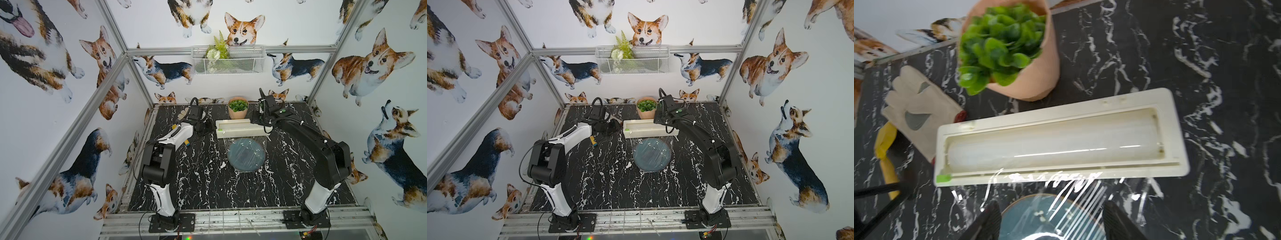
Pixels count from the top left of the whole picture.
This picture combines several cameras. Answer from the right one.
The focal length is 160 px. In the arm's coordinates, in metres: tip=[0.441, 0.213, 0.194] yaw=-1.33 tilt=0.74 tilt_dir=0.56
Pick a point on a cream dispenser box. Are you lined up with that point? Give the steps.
Cream dispenser box: at (1060, 142)
Where the gripper would land if lowered straight down: (1083, 177)
Error right in the image: about -0.023 m
Error up in the image: about 0.050 m
Image right, in the arm's axes = (cos(yaw), sin(yaw)) = (cos(-1.33), sin(-1.33)) = (0.238, -0.971)
Image up, in the arm's axes = (-sin(yaw), cos(yaw)) = (0.971, 0.238)
Move = error right * image right + error up * image up = -0.023 * (0.238, -0.971) + 0.050 * (0.971, 0.238) = (0.043, 0.034) m
Goal = tip + move = (0.441, 0.213) + (0.043, 0.034) = (0.484, 0.247) m
Length of the move = sqrt(0.043^2 + 0.034^2) = 0.055 m
Lined up (within 0.02 m)? 0.055 >= 0.02, so no
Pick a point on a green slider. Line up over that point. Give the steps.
Green slider: at (943, 179)
Where the gripper would land if lowered straight down: (1083, 177)
Error right in the image: about -0.231 m
Error up in the image: about -0.004 m
Image right, in the arm's axes = (cos(yaw), sin(yaw)) = (cos(-1.33), sin(-1.33)) = (0.238, -0.971)
Image up, in the arm's axes = (-sin(yaw), cos(yaw)) = (0.971, 0.238)
Move = error right * image right + error up * image up = -0.231 * (0.238, -0.971) + (-0.004) * (0.971, 0.238) = (-0.059, 0.223) m
Goal = tip + move = (0.441, 0.213) + (-0.059, 0.223) = (0.382, 0.436) m
Length of the move = sqrt((-0.059)^2 + 0.223^2) = 0.231 m
Lined up to begin with (within 0.02 m)? 0.231 >= 0.02, so no
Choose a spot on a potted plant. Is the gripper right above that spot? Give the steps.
Potted plant: at (1016, 49)
Where the gripper would land if lowered straight down: (1083, 177)
Error right in the image: about -0.055 m
Error up in the image: about 0.140 m
Image right, in the arm's axes = (cos(yaw), sin(yaw)) = (cos(-1.33), sin(-1.33)) = (0.238, -0.971)
Image up, in the arm's axes = (-sin(yaw), cos(yaw)) = (0.971, 0.238)
Move = error right * image right + error up * image up = -0.055 * (0.238, -0.971) + 0.140 * (0.971, 0.238) = (0.123, 0.087) m
Goal = tip + move = (0.441, 0.213) + (0.123, 0.087) = (0.564, 0.300) m
Length of the move = sqrt(0.123^2 + 0.087^2) = 0.151 m
Lined up (within 0.02 m)? 0.151 >= 0.02, so no
